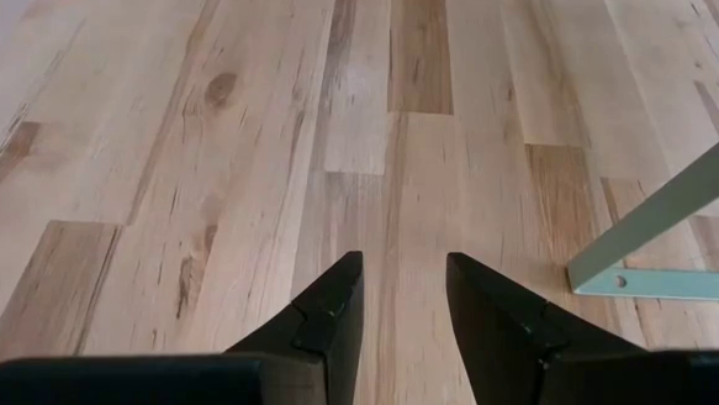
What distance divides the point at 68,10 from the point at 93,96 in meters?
0.094

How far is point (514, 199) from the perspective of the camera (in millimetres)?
231

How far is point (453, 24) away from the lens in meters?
0.305

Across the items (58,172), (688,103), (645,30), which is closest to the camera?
(58,172)

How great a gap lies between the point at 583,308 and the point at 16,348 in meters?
0.274

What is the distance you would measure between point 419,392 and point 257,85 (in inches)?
8.22

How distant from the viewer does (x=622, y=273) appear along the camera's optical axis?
209 millimetres

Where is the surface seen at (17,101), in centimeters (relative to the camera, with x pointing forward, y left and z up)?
(25.5, 21.5, 6.3)

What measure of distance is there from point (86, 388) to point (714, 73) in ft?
1.315

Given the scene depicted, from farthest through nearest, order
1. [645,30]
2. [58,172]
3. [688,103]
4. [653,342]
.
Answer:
[645,30] → [688,103] → [58,172] → [653,342]

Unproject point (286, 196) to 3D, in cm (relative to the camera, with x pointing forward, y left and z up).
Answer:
(22.8, 4.1, 0.3)

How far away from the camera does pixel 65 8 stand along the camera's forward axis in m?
0.299

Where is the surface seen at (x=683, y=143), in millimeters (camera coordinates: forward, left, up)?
(254, -215, 39)

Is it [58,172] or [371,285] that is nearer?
[371,285]

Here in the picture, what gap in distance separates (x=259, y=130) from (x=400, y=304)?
0.446ft

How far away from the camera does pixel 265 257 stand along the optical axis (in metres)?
0.211

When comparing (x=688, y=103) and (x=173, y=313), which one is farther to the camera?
(x=688, y=103)

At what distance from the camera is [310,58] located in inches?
11.11

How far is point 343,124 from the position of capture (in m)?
0.254

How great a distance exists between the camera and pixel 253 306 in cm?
19.9

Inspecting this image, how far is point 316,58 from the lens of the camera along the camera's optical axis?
282 mm

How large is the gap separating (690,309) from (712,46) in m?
0.231
